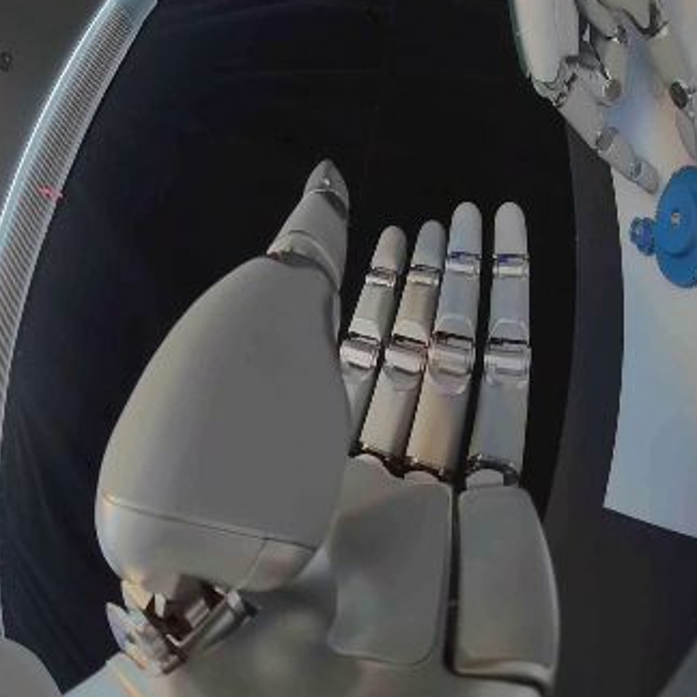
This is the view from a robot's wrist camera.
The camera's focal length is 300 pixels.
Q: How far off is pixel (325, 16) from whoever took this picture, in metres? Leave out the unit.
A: 0.717
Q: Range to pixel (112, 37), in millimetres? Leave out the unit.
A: 745
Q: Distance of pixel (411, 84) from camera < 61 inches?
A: yes
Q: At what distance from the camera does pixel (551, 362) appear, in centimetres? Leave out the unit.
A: 52.1
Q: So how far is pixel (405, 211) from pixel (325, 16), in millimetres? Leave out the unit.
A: 649
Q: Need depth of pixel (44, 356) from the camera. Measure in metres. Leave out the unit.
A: 0.714
